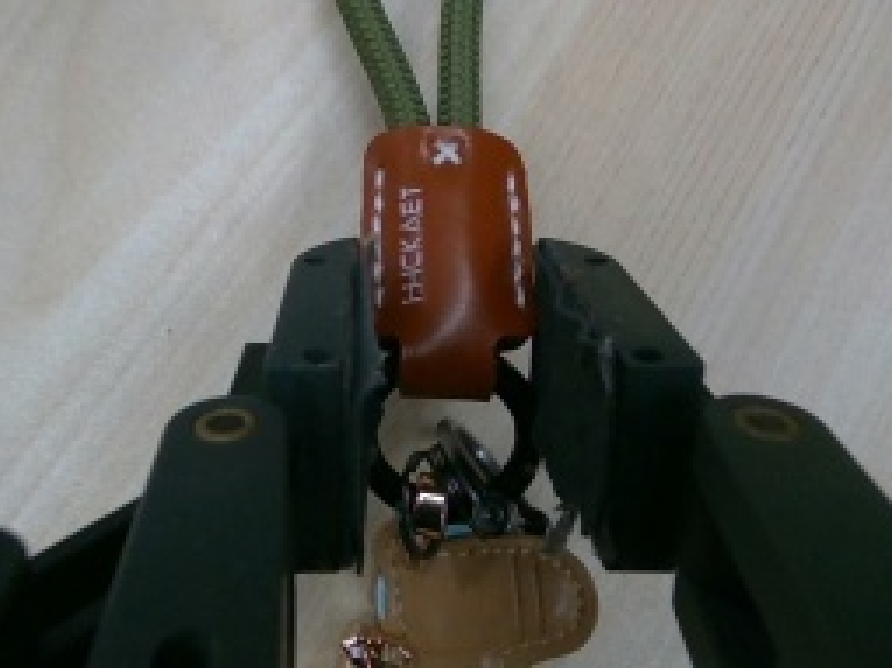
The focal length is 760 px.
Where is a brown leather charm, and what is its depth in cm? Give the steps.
Location: (446, 225)
Opposite edges: (442, 126), (452, 395)
Size in the image = √((452 - 442)² + (395 - 126)²) = 269 px
Physical size ≈ 3.5 cm
Depth = focal length × physical size / size in the image = 760 × 3.5 / 269 = 9.9 cm
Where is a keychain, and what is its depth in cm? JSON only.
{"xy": [484, 589], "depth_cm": 8.9}
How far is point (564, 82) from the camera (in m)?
0.14
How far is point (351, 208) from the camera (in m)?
0.14
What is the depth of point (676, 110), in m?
0.14
